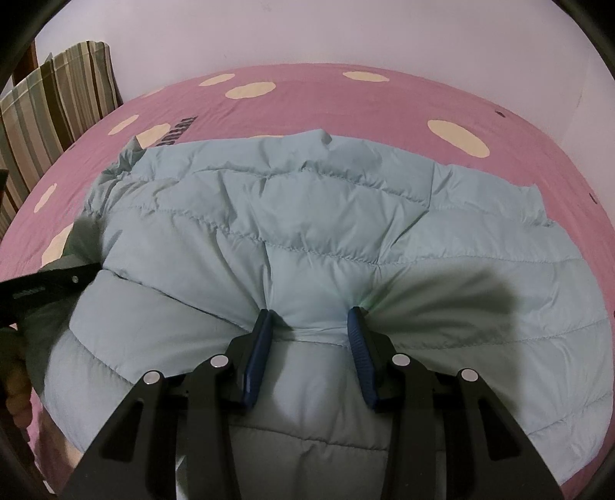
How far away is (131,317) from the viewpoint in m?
0.103

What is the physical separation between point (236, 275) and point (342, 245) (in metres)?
0.059

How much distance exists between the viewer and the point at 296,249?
0.127 metres

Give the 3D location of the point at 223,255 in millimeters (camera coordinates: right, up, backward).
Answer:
(-48, 1, -126)

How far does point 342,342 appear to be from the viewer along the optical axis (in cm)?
10.7

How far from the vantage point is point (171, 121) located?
316 mm

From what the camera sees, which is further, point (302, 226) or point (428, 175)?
point (428, 175)

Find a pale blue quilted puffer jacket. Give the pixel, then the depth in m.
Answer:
(308, 230), 0.129 m

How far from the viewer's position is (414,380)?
0.206 ft

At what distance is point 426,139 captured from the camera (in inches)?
9.44

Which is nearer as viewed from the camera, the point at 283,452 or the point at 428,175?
the point at 283,452

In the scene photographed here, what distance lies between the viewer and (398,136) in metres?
0.240

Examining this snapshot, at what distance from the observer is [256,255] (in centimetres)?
12.7

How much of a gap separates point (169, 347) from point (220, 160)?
147 millimetres

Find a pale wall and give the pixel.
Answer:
(308,35)

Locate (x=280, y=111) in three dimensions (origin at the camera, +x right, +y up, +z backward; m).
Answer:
(-0.041, 0.208, -0.283)

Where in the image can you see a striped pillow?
[57,100]

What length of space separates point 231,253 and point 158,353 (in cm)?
6.8

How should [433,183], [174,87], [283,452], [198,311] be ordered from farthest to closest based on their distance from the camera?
[174,87], [433,183], [198,311], [283,452]

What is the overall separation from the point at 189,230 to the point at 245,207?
0.039 meters
